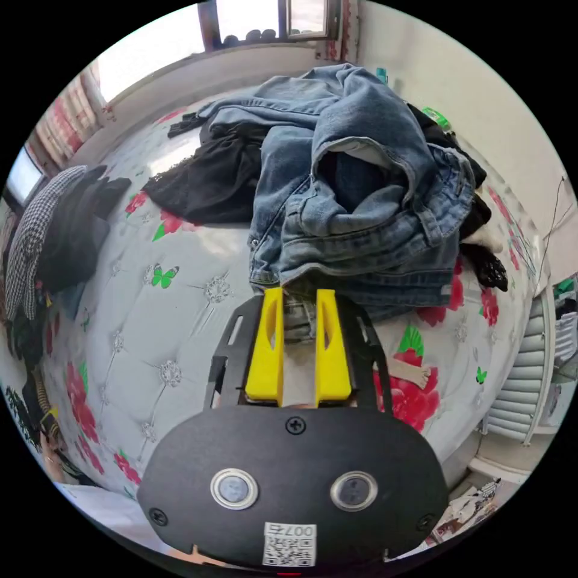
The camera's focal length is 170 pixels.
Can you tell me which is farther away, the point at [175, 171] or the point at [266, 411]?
the point at [175, 171]
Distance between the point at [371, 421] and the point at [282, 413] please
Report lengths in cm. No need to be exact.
approx. 3 centimeters
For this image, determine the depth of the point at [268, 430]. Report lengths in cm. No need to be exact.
approx. 4 centimeters
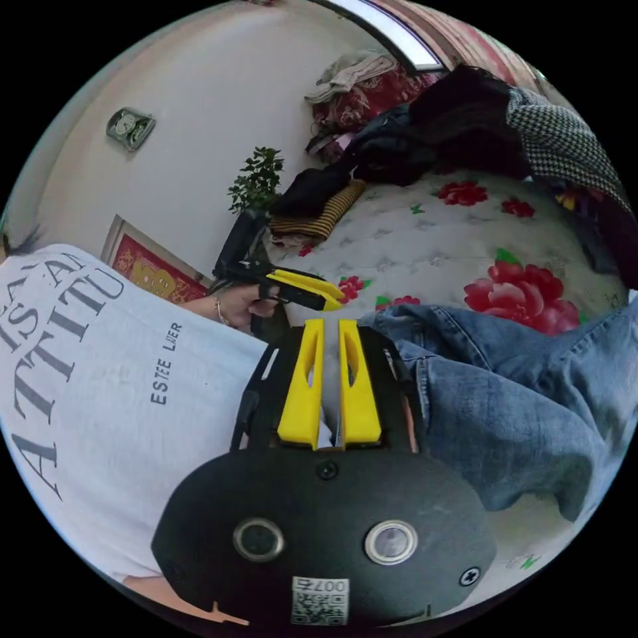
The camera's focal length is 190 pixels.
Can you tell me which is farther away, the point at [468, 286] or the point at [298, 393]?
the point at [468, 286]
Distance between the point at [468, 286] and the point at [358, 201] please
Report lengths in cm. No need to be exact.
approx. 65 centimeters
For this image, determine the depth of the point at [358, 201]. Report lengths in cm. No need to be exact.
approx. 73 centimeters
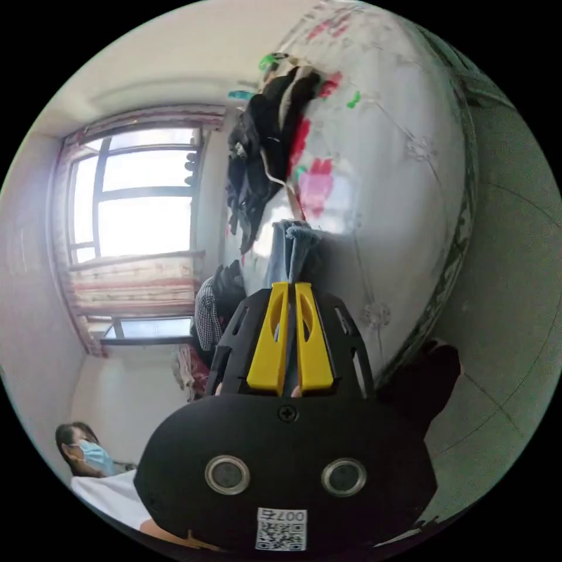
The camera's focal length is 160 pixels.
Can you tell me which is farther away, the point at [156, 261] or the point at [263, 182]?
the point at [156, 261]
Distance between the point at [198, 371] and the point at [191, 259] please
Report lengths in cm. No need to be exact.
approx. 151 centimeters
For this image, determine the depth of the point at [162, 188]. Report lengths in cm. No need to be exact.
approx. 175 centimeters
